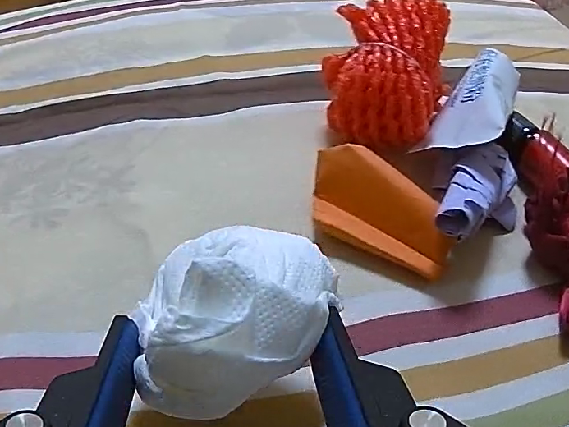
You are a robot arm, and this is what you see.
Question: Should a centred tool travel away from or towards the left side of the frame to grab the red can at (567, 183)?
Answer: away from

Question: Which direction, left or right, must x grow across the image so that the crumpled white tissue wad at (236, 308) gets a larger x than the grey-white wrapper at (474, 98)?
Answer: left

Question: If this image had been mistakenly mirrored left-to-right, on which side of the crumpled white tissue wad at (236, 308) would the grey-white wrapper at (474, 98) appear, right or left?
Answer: left

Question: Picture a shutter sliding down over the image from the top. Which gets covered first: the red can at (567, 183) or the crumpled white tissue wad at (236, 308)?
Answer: the red can

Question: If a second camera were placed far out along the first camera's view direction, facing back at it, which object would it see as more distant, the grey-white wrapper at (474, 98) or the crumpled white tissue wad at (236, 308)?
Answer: the crumpled white tissue wad

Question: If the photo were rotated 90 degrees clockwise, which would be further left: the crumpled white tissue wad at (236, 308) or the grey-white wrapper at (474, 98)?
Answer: the crumpled white tissue wad

